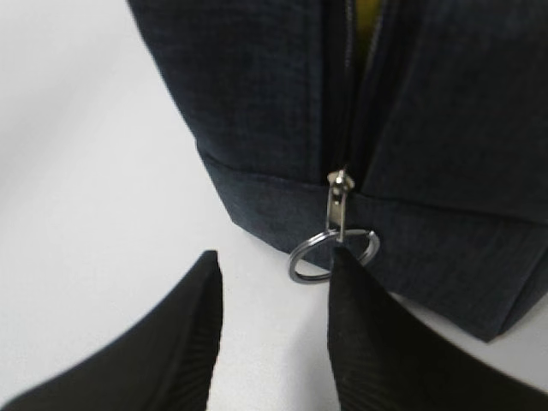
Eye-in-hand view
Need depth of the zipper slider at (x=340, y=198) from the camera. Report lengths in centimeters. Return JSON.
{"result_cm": 10.8}
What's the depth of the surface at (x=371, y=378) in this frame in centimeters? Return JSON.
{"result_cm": 7.5}
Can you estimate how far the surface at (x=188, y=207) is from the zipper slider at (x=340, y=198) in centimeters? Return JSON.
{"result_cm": 13.3}
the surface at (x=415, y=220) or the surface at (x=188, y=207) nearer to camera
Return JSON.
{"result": "surface at (x=415, y=220)"}
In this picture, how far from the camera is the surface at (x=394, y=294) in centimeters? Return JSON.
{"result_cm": 17.9}
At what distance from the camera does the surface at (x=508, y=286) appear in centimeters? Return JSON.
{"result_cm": 12.4}
